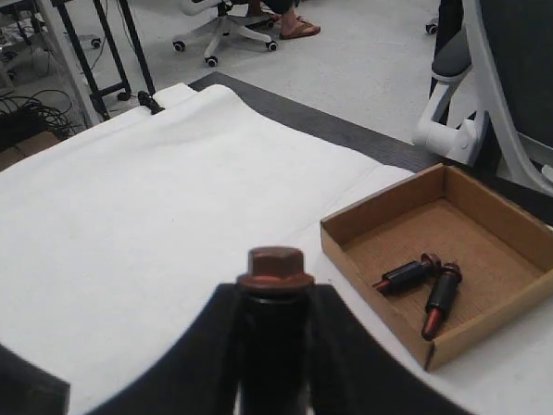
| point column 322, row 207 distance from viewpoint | 0.502 meters |
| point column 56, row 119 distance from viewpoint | 1.989 meters |
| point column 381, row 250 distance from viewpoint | 0.445 meters |
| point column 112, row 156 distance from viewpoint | 0.622 meters |
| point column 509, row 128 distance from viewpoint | 0.701 meters |
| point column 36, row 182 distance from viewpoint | 0.596 meters |
